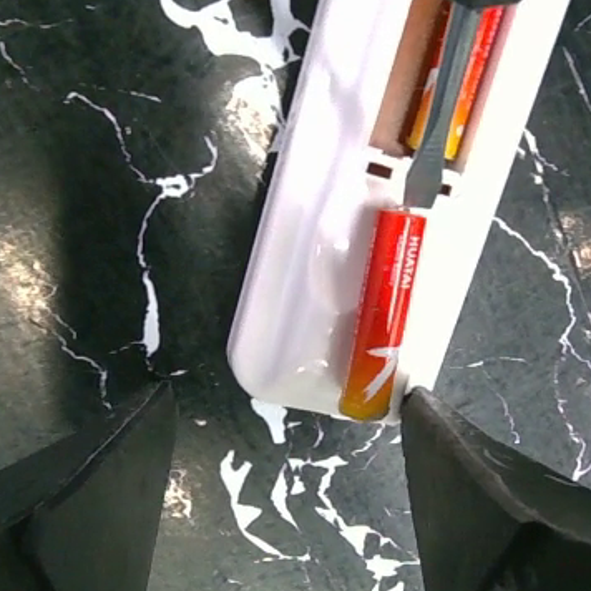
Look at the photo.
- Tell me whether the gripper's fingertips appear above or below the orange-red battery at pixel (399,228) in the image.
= below
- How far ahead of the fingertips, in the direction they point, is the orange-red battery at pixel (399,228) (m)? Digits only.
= 0.018
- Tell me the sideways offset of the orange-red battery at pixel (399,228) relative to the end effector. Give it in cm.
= 2.3 right
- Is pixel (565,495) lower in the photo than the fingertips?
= yes
